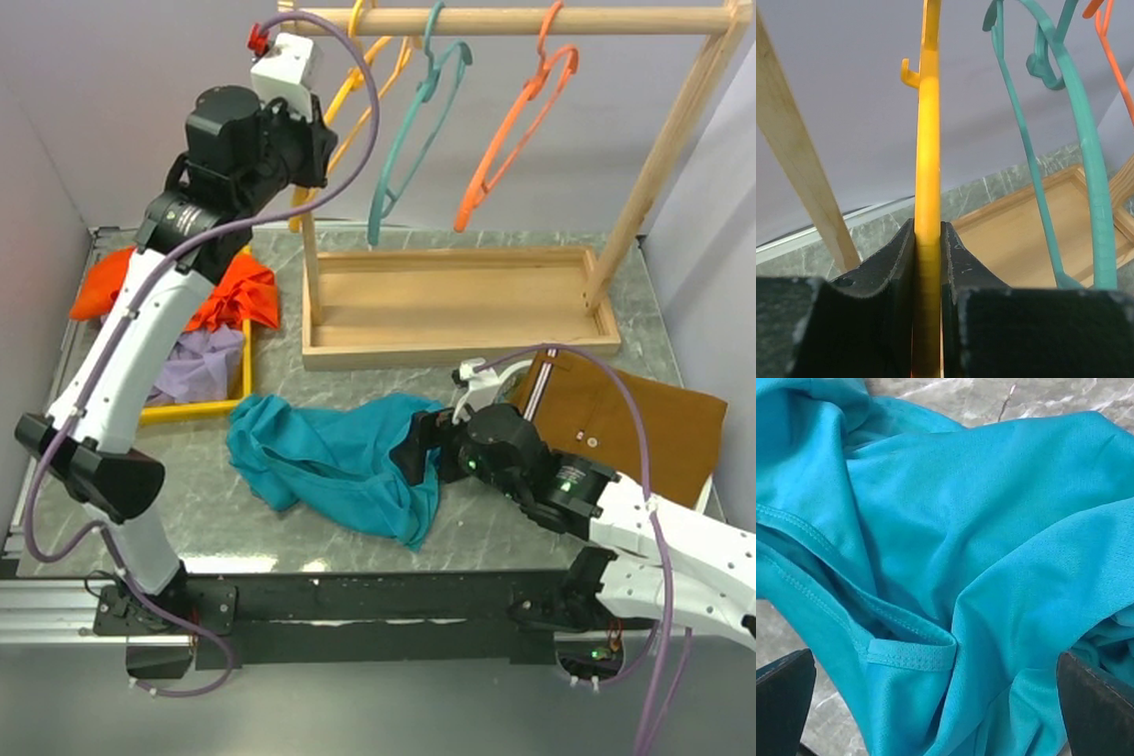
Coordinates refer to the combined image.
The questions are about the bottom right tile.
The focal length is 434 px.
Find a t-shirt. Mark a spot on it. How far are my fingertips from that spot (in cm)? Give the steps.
Where the fingertips would meet: pixel (932, 662), depth ~ 14.9 cm
T-shirt: pixel (1005, 534), depth ~ 24.8 cm
Forward = object depth - fingertip depth = 24.8 - 14.9 = 9.9 cm
Right of the fingertips ~ 3.9 cm
Down from the fingertips ~ -6.1 cm
Total distance = sqrt(forward**2 + right**2 + down**2) = sqrt(9.9**2 + 3.9**2 + (-6.1)**2) = 12.3 cm
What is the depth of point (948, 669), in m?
0.234
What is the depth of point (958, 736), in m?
0.234
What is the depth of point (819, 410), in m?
0.293
